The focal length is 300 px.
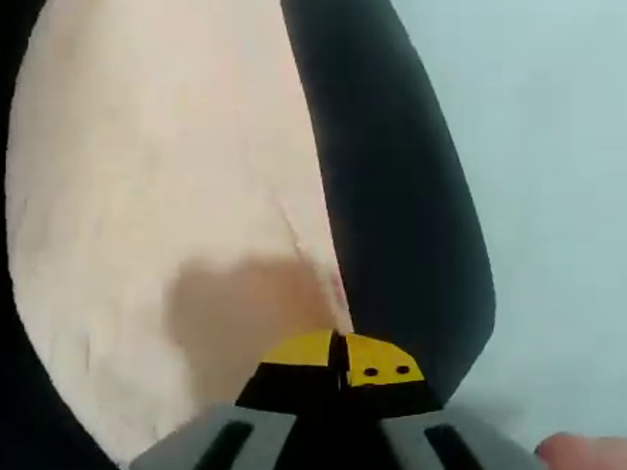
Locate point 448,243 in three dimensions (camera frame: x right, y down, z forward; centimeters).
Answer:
(14.9, 1.2, 30.9)

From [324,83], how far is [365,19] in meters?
0.17

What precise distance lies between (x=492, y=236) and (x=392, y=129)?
9.38 inches

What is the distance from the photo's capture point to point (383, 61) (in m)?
0.30

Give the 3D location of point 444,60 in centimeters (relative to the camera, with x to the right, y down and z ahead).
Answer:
(19.7, -26.2, 36.7)

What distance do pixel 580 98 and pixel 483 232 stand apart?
9.53 inches

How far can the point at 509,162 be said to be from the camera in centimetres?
33.9

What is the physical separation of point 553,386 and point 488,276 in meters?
0.25

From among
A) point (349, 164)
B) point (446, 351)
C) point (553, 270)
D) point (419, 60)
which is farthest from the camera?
point (419, 60)

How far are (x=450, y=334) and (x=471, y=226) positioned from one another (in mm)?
156

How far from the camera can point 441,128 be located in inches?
14.33

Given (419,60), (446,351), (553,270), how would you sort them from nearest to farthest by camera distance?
1. (446,351)
2. (553,270)
3. (419,60)

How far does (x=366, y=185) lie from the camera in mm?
237

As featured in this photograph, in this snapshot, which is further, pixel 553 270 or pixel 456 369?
pixel 553 270

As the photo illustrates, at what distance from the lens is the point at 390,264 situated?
0.24 metres

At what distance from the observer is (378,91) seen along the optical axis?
10.96 inches

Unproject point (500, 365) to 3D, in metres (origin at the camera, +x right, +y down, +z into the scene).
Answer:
(0.306, 0.236, 0.406)

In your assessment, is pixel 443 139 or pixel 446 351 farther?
pixel 443 139

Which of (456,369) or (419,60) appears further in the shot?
(419,60)

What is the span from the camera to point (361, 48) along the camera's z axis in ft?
0.91

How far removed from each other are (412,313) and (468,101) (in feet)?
1.04

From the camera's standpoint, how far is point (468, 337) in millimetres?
310

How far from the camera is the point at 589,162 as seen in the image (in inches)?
9.83
